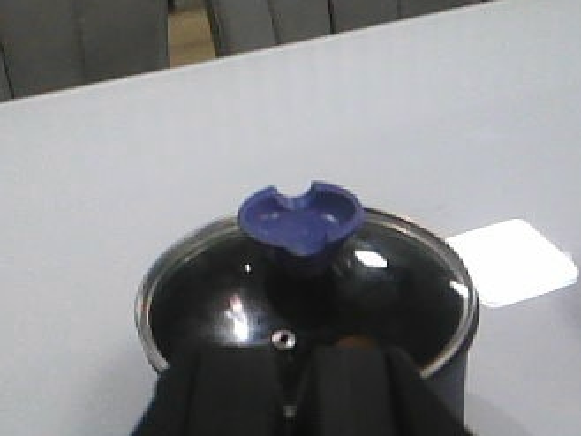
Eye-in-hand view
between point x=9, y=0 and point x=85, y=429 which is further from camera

Point x=9, y=0.

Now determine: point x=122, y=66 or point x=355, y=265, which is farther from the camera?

Point x=122, y=66.

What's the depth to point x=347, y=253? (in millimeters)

444 mm.

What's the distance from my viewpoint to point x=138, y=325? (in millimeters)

422 mm.

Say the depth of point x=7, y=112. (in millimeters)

870 mm.

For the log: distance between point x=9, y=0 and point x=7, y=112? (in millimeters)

493 mm.

